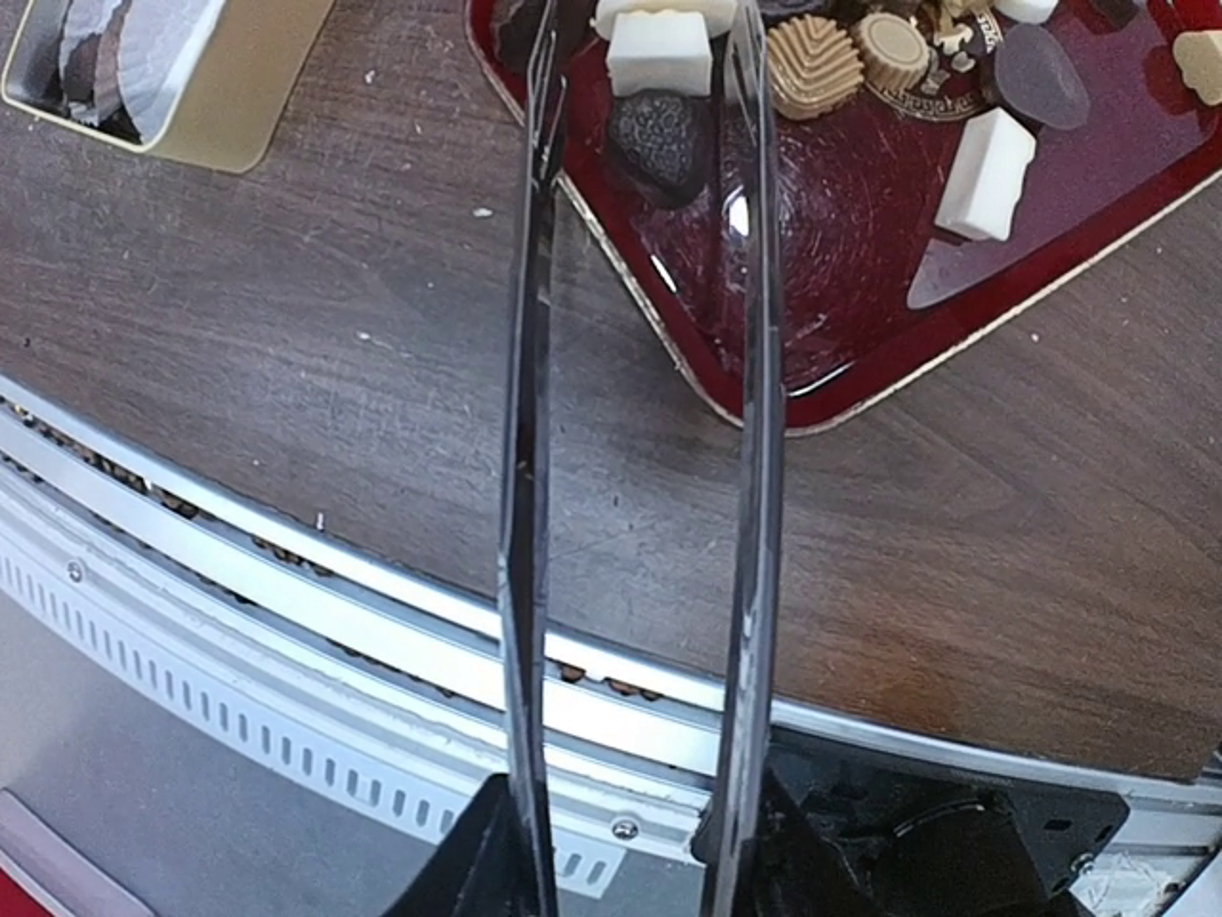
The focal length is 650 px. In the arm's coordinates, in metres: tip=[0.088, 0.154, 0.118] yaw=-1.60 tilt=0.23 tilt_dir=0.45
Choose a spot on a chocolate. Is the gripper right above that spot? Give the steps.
Chocolate: at (659, 132)
Spot straight below the gripper: (668, 552)
Error right in the picture ≈ 0.000 m
Error up in the picture ≈ 0.122 m
Picture right, in the arm's axes = (cos(yaw), sin(yaw)) = (cos(-1.60), sin(-1.60)) = (-0.029, -1.000)
Picture up, in the arm's axes = (-sin(yaw), cos(yaw)) = (1.000, -0.029)
Move = error right * picture right + error up * picture up = 0.000 * (-0.029, -1.000) + 0.122 * (1.000, -0.029) = (0.122, -0.004) m
New position = tip + move = (0.088, 0.154) + (0.122, -0.004) = (0.210, 0.150) m
Distance to move = sqrt(0.122^2 + (-0.004)^2) = 0.122 m
Lined up (within 0.02 m)? 0.122 >= 0.02, so no
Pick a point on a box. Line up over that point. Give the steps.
Box: at (222, 119)
Spot straight below the gripper: (668, 552)
Error right in the picture ≈ -0.131 m
Error up in the picture ≈ 0.143 m
Picture right, in the arm's axes = (cos(yaw), sin(yaw)) = (cos(-1.60), sin(-1.60)) = (-0.029, -1.000)
Picture up, in the arm's axes = (-sin(yaw), cos(yaw)) = (1.000, -0.029)
Move = error right * picture right + error up * picture up = -0.131 * (-0.029, -1.000) + 0.143 * (1.000, -0.029) = (0.147, 0.127) m
New position = tip + move = (0.088, 0.154) + (0.147, 0.127) = (0.235, 0.281) m
Distance to move = sqrt(0.147^2 + 0.127^2) = 0.194 m
Already lined up (within 0.02 m)? 0.194 >= 0.02, so no
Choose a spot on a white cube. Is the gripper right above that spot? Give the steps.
White cube: at (659, 48)
Spot straight below the gripper: (668, 552)
Error right in the picture ≈ 0.002 m
Error up in the picture ≈ 0.143 m
Picture right, in the arm's axes = (cos(yaw), sin(yaw)) = (cos(-1.60), sin(-1.60)) = (-0.029, -1.000)
Picture up, in the arm's axes = (-sin(yaw), cos(yaw)) = (1.000, -0.029)
Move = error right * picture right + error up * picture up = 0.002 * (-0.029, -1.000) + 0.143 * (1.000, -0.029) = (0.143, -0.006) m
New position = tip + move = (0.088, 0.154) + (0.143, -0.006) = (0.231, 0.148) m
Distance to move = sqrt(0.143^2 + (-0.006)^2) = 0.143 m
Lined up (within 0.02 m)? 0.143 >= 0.02, so no
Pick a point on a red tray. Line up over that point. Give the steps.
Red tray: at (888, 295)
Spot straight below the gripper: (668, 552)
Error right in the picture ≈ 0.066 m
Error up in the picture ≈ 0.080 m
Picture right, in the arm's axes = (cos(yaw), sin(yaw)) = (cos(-1.60), sin(-1.60)) = (-0.029, -1.000)
Picture up, in the arm's axes = (-sin(yaw), cos(yaw)) = (1.000, -0.029)
Move = error right * picture right + error up * picture up = 0.066 * (-0.029, -1.000) + 0.080 * (1.000, -0.029) = (0.078, -0.068) m
New position = tip + move = (0.088, 0.154) + (0.078, -0.068) = (0.166, 0.086) m
Distance to move = sqrt(0.078^2 + (-0.068)^2) = 0.103 m
Already lined up (within 0.02 m)? 0.103 >= 0.02, so no
